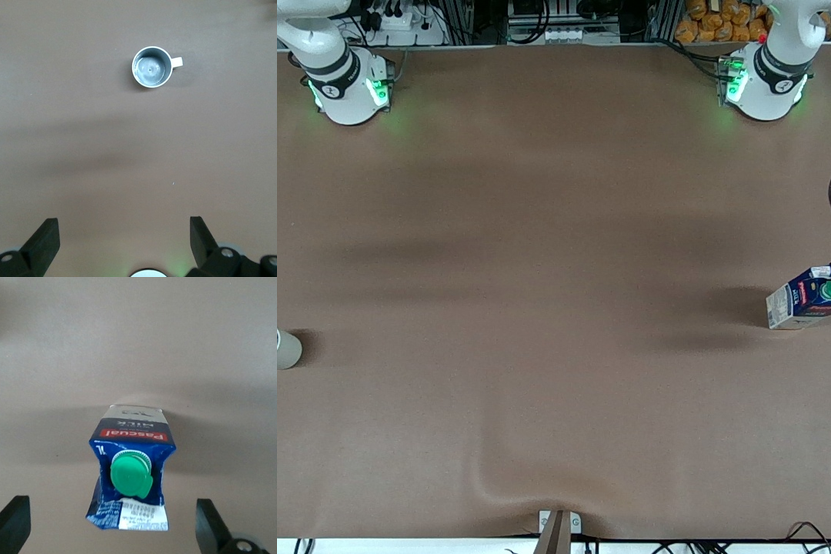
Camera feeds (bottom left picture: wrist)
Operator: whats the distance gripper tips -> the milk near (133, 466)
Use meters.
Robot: 0.049
